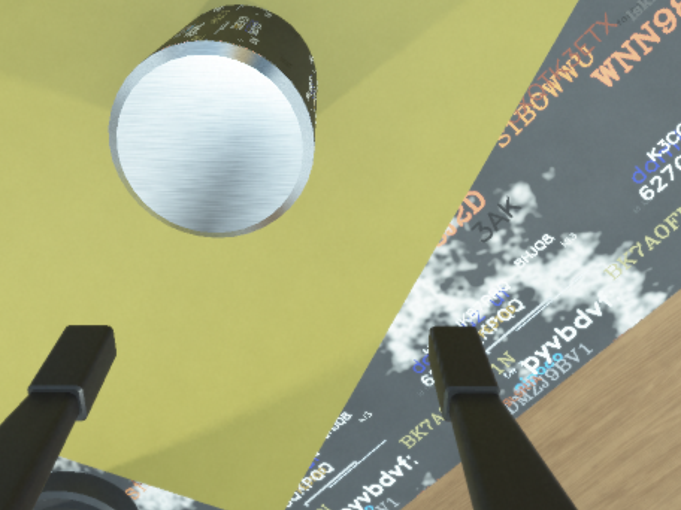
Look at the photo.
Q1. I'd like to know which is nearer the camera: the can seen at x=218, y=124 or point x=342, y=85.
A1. The can seen at x=218, y=124, it seems.

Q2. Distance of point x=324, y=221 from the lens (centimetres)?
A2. Around 37.6 cm.

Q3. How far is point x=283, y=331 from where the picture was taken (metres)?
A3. 0.408 m or so.

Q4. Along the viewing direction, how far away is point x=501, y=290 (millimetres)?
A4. Roughly 398 mm.

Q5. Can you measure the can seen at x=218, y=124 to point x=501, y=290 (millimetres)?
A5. I get 219 mm.

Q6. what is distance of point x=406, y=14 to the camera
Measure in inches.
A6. Close to 12.9 in.

